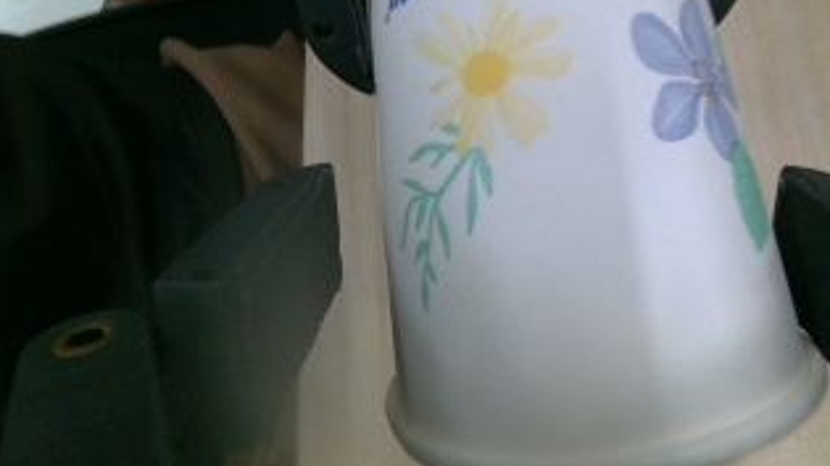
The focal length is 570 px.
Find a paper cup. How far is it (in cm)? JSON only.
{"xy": [607, 354], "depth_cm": 6.2}
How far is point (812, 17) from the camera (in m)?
0.172
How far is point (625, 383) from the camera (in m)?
0.062
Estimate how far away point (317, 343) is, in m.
0.153
